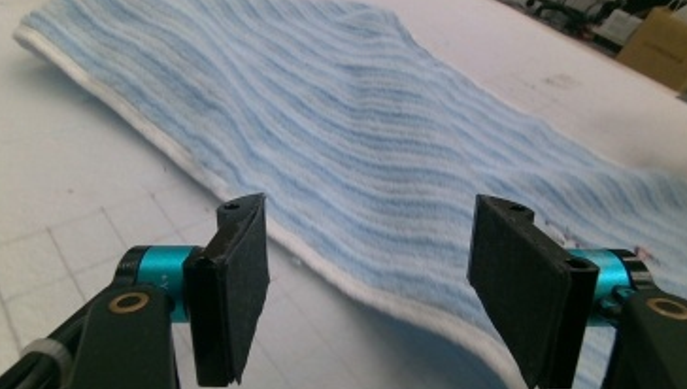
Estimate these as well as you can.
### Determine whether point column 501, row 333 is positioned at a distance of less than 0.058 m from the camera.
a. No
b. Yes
a.

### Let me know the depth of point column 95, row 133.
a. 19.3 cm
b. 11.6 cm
a.

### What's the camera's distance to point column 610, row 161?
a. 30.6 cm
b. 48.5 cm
a.

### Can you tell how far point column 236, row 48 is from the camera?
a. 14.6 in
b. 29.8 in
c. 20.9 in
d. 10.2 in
d.

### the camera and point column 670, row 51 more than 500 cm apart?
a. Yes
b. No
b.

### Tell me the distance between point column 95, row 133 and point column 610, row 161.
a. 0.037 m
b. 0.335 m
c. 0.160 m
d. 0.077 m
b.

